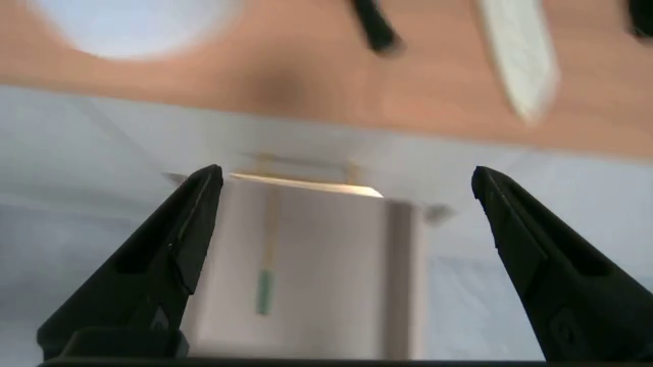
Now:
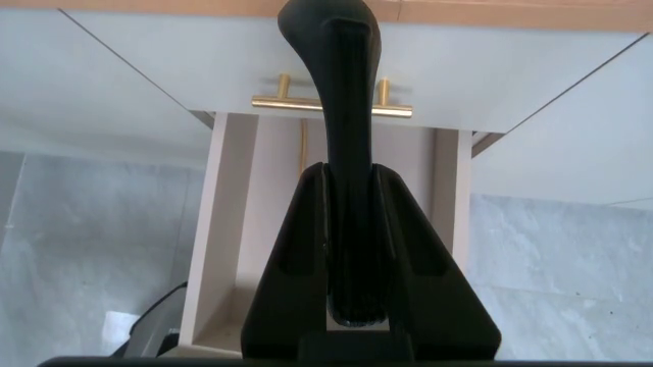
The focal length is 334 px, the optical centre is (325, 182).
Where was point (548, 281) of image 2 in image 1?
[498, 342]
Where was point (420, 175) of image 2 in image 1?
[380, 239]
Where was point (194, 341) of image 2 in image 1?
out of view
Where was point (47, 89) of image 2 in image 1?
[20, 146]
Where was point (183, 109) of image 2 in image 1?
[159, 172]
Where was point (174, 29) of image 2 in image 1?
[171, 112]
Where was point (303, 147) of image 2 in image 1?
[271, 209]
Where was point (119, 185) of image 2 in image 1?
[67, 237]
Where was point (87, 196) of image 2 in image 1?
[26, 248]
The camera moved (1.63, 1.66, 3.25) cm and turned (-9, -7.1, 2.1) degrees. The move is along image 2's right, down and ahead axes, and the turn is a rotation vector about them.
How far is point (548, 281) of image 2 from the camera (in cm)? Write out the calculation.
In image 1: (498, 342)
Lens distortion: small
Without the rotation = (498, 342) rotated by (9, 7.1, -2.1) degrees = (547, 284)
Disparity in y = 284 − 281 = 3 px, too small to triangulate
Depth by eye ≈ 89.5 cm
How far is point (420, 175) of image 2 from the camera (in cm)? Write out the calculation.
In image 1: (380, 239)
Lens distortion: small
Without the rotation = (380, 239) rotated by (9, 7.1, -2.1) degrees = (424, 184)
Disparity in y = 184 − 175 = 9 px, too small to triangulate
Depth by eye ≈ 60.0 cm
